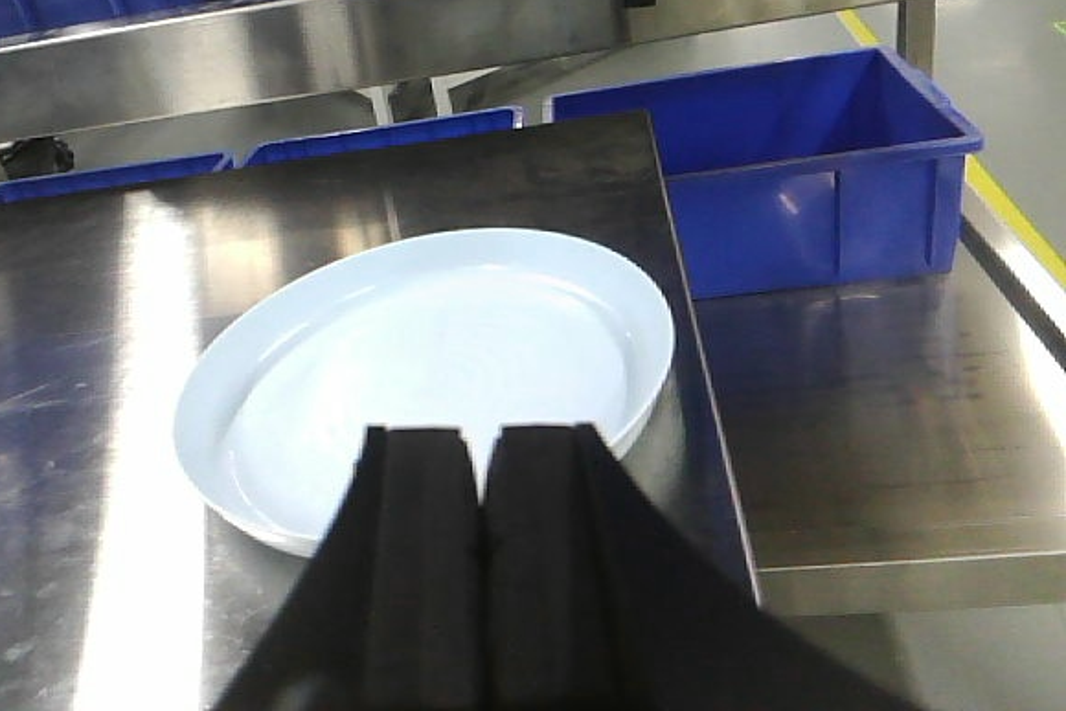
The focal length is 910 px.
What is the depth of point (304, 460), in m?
0.327
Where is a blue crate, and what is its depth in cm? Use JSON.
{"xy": [815, 169], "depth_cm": 100.5}
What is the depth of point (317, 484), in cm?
31.4
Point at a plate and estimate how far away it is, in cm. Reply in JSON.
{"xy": [484, 329], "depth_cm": 37.6}
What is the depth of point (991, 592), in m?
0.733
